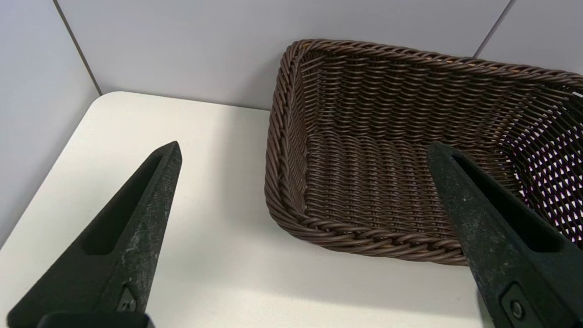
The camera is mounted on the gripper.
Between the dark basket near (410, 151) and the point at (172, 233), the one that comes first in depth is the point at (172, 233).
Of the point at (302, 154) and the point at (351, 232), the shallower in depth is the point at (351, 232).
Given the point at (402, 281) and the point at (320, 136), the farther one from the lens is the point at (320, 136).
Looking through the camera, the point at (555, 97) is about 32.5cm away.
The picture puts the point at (87, 2) at a depth of 29.9cm.
The straight-line distance between the point at (351, 232) and the dark basket near (410, 151) is 18.8cm.
